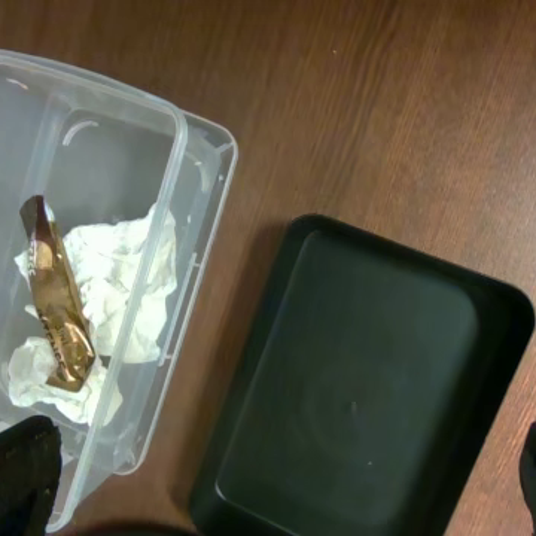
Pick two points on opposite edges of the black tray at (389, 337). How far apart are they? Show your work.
Real size ≈ 19.8 cm
Opposite edges: (240, 366), (476, 454)
Size in the image = √((476 - 240)² + (454 - 366)²) = 252 px
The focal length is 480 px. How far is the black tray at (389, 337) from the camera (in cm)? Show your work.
Depth = focal length × real size / size in the image = 480 × 19.8 / 252 = 37.7 cm
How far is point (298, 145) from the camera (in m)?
0.399
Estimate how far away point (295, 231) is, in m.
0.383
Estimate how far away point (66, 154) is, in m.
0.443
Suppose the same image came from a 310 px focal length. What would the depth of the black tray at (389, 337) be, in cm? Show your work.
Depth = focal length × real size / size in the image = 310 × 19.8 / 252 = 24.4 cm
